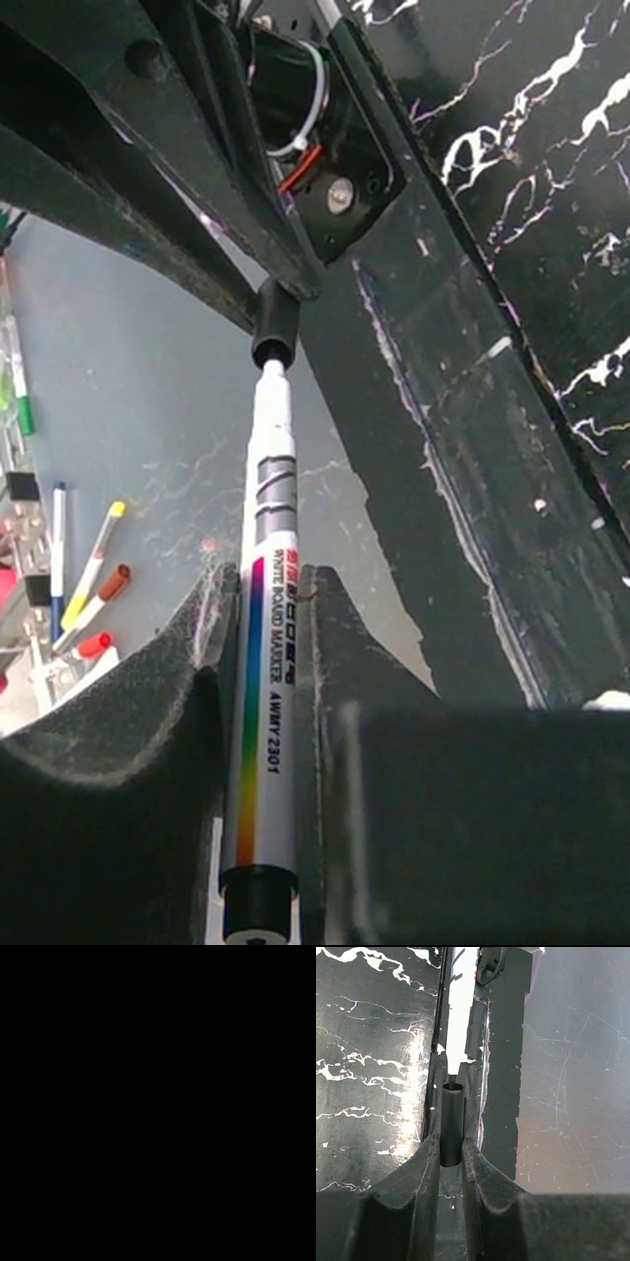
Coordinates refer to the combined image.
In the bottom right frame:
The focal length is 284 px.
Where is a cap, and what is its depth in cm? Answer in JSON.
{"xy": [452, 1113], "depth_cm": 13.3}
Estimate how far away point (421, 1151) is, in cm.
11.6
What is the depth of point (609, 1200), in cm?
3.3
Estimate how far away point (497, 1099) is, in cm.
36.0
